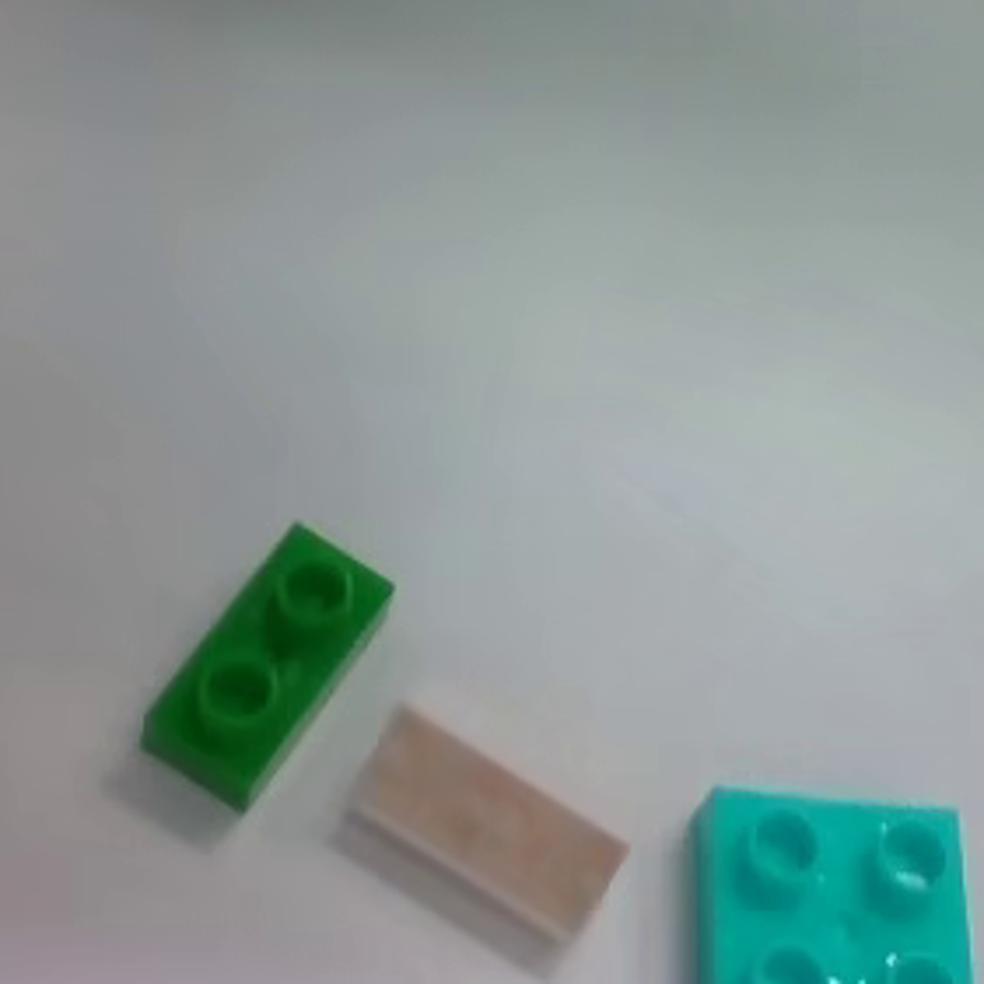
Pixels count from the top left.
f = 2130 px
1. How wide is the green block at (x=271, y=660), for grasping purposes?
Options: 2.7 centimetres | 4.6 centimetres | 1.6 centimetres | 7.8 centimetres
1.6 centimetres
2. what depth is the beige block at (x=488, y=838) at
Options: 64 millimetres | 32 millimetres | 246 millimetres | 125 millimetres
246 millimetres
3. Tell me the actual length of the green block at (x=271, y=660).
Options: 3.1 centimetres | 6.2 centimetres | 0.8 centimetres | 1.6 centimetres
3.1 centimetres
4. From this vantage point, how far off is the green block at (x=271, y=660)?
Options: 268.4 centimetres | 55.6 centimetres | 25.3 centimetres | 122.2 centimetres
25.3 centimetres
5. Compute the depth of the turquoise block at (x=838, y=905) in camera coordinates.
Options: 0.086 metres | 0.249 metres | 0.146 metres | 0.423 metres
0.249 metres
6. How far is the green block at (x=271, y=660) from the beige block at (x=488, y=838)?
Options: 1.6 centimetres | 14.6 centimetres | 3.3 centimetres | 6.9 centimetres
3.3 centimetres
